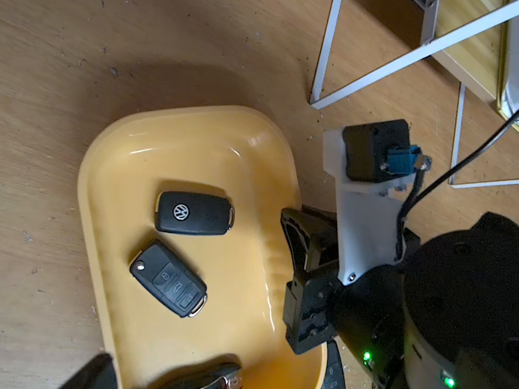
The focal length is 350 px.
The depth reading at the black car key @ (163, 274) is 11.2 in.
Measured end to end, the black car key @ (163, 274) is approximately 2.7 in.
